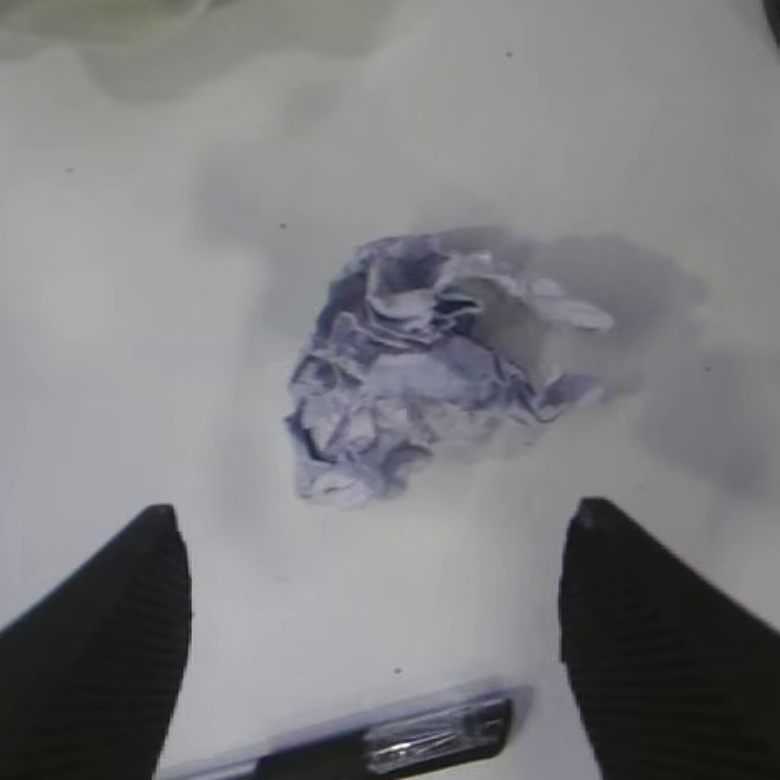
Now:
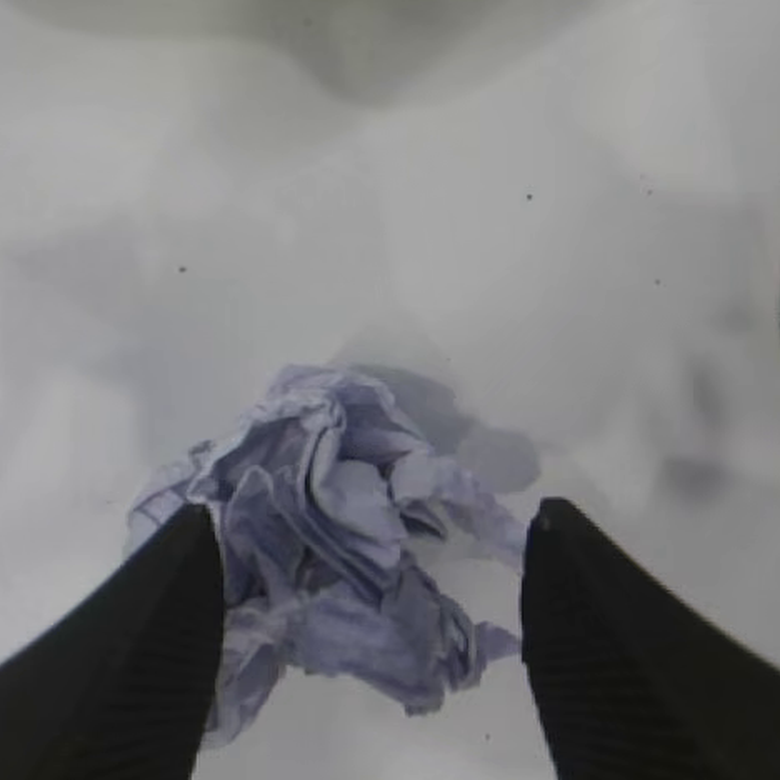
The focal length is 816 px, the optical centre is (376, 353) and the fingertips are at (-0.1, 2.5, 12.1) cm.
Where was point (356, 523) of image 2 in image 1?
[404, 312]
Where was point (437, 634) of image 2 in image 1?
[492, 369]
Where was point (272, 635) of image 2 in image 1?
[364, 401]
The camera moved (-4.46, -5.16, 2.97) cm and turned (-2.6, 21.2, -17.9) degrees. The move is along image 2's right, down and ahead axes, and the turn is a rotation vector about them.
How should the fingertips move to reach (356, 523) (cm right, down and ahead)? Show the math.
Same point in image 1: (404, 312)
Lens distortion: small
With the camera's turn undone = (404, 312) rotated by (2.6, -21.2, 17.9) degrees = (115, 234)
Disparity in y = 234 - 523 = -289 px
Pixels from centre = 234 - 353 = -119 px
Depth = (focal length * move down - pixels from centre * move ahead) / disparity = (816 * (-5.16) - (-119) * 2.97) / (-289) = (-4210.56 - (-353.43)) / (-289) = -3857.13 / (-289) = 13.3 cm
Right of the camera = (x - centre x) * depth / focal length = (356 - 376) * 13.3 / 816 = -0.3 cm
Down from the camera = (y - centre y) * depth / focal length = (523 - 353) * 13.3 / 816 = 2.8 cm
From the fingertips = (right, down, depth) - fingertips = (-0.3, 2.8, 13.3) - (-0.1, 2.5, 12.1) = (-0.2, 0.3, 1.2) cm
Between the fingers? maybe
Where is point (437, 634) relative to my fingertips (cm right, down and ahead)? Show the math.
Same point in image 1: (492, 369)
Lens distortion: small
With the camera's turn undone = (492, 369) rotated by (2.6, -21.2, 17.9) degrees = (186, 320)
Disparity in y = 320 - 634 = -314 px
Pixels from centre = 320 - 353 = -33 px
Depth = (focal length * move down - pixels from centre * move ahead) / disparity = (816 * (-5.16) - (-33) * 2.97) / (-314) = (-4210.56 - (-98.01)) / (-314) = -4112.55 / (-314) = 13.1 cm
Right of the camera = (x - centre x) * depth / focal length = (437 - 376) * 13.1 / 816 = 1.0 cm
Down from the camera = (y - centre y) * depth / focal length = (634 - 353) * 13.1 / 816 = 4.5 cm
From the fingertips = (right, down, depth) - fingertips = (1.0, 4.5, 13.1) - (-0.1, 2.5, 12.1) = (1.1, 2.0, 1.0) cm
Between the fingers? no
